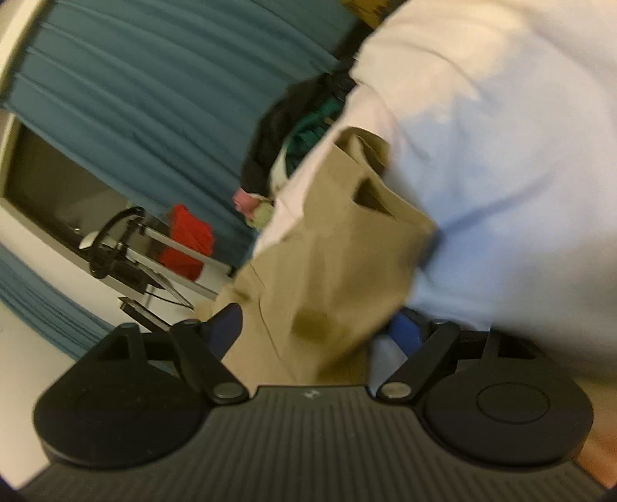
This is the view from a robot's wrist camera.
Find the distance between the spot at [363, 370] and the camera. 12.7 centimetres.
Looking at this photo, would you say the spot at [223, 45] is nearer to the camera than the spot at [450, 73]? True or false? False.
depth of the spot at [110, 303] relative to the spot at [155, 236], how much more 49.4 centimetres.
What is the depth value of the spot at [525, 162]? 10.6 centimetres.
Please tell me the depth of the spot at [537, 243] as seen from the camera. 8.8 centimetres.
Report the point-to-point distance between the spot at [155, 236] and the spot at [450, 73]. 109.1 centimetres.
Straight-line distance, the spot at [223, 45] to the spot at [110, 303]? 164.3 centimetres.
